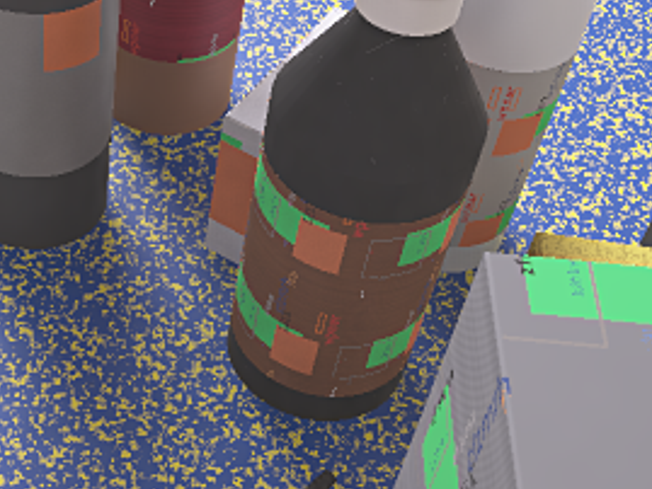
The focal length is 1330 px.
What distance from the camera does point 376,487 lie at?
467 mm

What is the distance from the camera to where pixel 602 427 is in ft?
0.712

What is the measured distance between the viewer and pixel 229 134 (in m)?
0.484

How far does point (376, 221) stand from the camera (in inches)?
16.04

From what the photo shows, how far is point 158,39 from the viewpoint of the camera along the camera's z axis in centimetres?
53.3

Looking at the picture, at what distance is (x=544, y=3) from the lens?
45.3cm
